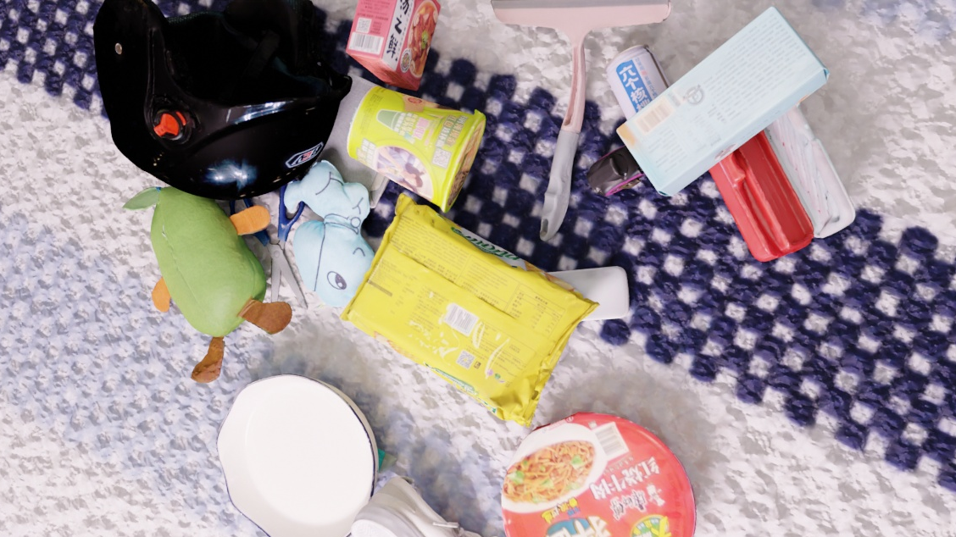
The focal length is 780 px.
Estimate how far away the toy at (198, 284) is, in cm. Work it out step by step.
Edge pixels: (154, 186), (213, 381)
Physical size ≈ 24.0 cm
Size in the image = √((213 - 154)² + (381 - 186)²) = 204 px
Distance from the camera = focal length · physical size / size in the image = 780 · 24.0 / 204 = 91.8 cm
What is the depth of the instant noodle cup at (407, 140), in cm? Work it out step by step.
Edge pixels: (354, 116), (472, 165)
Physical size ≈ 13.5 cm
Size in the image = √((472 - 354)² + (165 - 116)²) = 128 px
Distance from the camera = focal length · physical size / size in the image = 780 · 13.5 / 128 = 82.3 cm
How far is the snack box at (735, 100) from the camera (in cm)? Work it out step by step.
Edge pixels: (640, 167), (803, 41)
Physical size ≈ 18.9 cm
Size in the image = √((803 - 640)² + (167 - 41)²) = 206 px
Distance from the camera = focal length · physical size / size in the image = 780 · 18.9 / 206 = 71.6 cm
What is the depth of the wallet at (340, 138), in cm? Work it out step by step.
Edge pixels: (352, 76), (374, 207)
Physical size ≈ 15.3 cm
Size in the image = √((374 - 352)² + (207 - 76)²) = 133 px
Distance from the camera = focal length · physical size / size in the image = 780 · 15.3 / 133 = 89.7 cm
